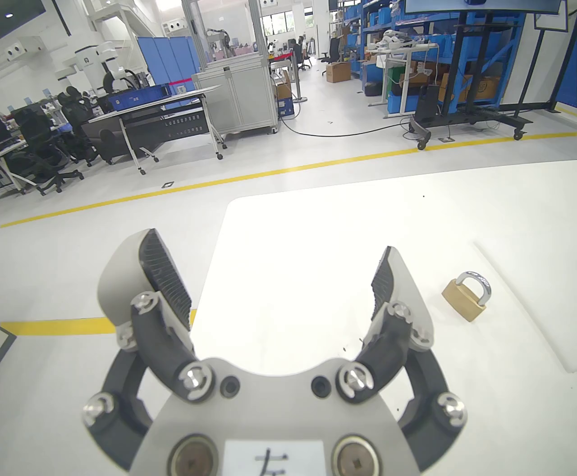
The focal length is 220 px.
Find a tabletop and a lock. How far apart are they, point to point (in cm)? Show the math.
Tabletop: pixel (316, 235), depth ~ 39.4 cm
Lock: pixel (466, 300), depth ~ 24.5 cm
Difference in the image plane ~ 17.5 cm
Depth difference = 39.4 - 24.5 = 14.9 cm
Straight-line distance = sqrt(difference in the image plane**2 + depth difference**2) = sqrt(17.5**2 + 14.9**2) = 23.0 cm
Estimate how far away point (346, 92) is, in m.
3.604
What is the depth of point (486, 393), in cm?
20.0
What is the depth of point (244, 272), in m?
0.364
